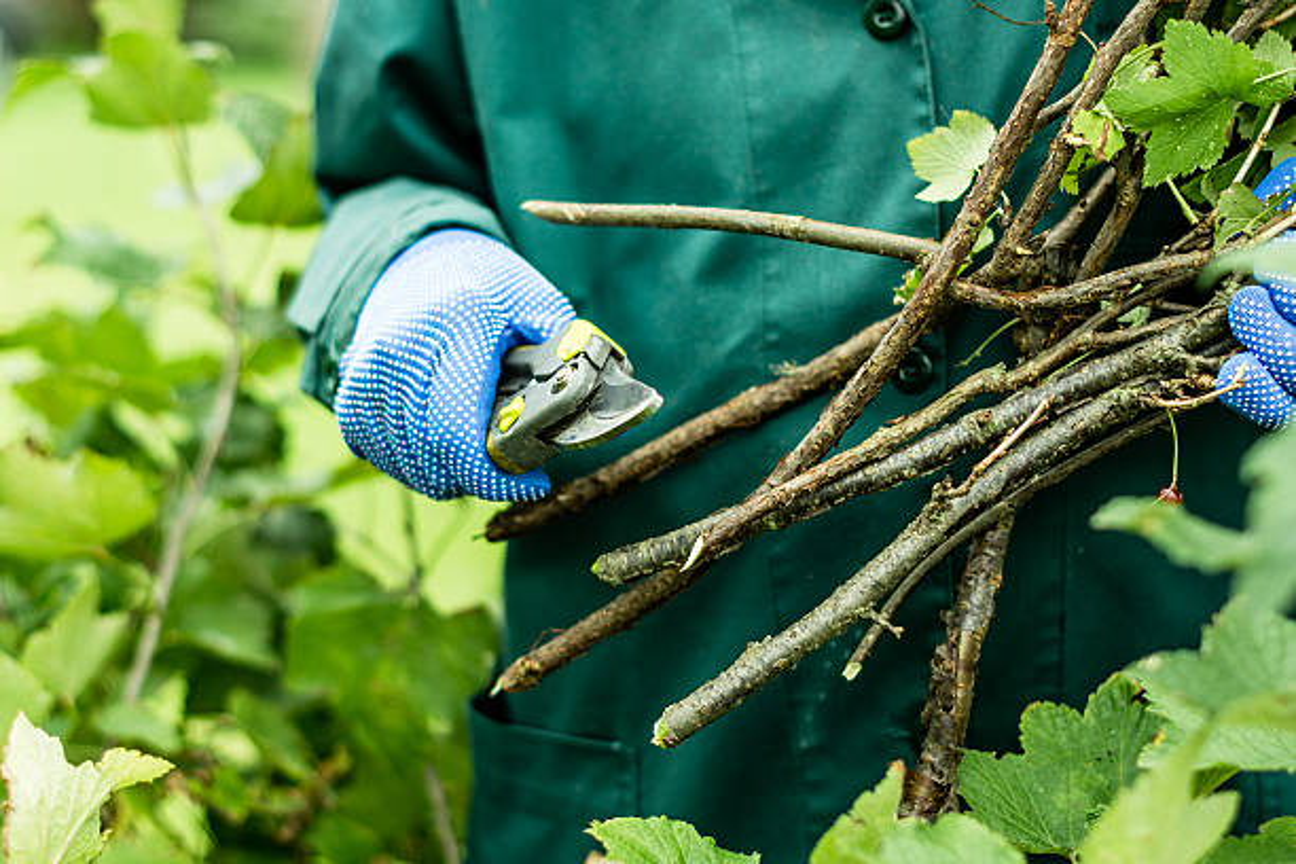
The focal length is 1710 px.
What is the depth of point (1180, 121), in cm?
66.5
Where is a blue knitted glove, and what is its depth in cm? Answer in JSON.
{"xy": [443, 363], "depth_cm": 78.4}
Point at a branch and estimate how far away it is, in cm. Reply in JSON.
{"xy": [924, 454], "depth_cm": 68.9}
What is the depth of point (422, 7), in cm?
91.5
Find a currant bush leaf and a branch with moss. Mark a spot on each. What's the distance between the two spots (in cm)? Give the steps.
Currant bush leaf: pixel (1059, 769), depth ≈ 64.7 cm
Branch with moss: pixel (956, 678), depth ≈ 69.4 cm
Offset in the image plane ≈ 4.1 cm
Depth offset = 69.4 − 64.7 = 4.7 cm
Straight-line distance = √(offset in the image plane² + depth offset²) = √(4.1² + 4.7²) = 6.2 cm
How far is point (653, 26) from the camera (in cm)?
83.9
